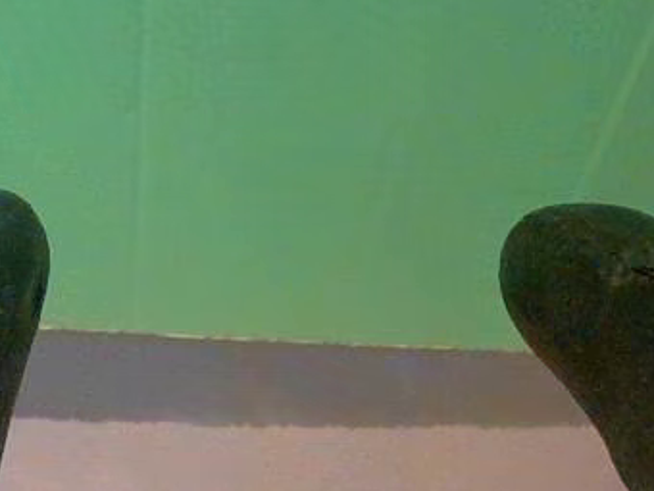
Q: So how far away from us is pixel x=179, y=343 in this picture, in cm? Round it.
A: It's 27 centimeters away.
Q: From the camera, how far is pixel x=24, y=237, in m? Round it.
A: Looks like 0.08 meters.
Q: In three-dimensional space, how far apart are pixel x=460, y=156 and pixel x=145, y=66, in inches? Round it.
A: ~3 inches
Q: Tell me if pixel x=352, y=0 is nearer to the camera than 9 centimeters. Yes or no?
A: no
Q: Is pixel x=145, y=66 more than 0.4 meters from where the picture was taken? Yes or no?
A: no
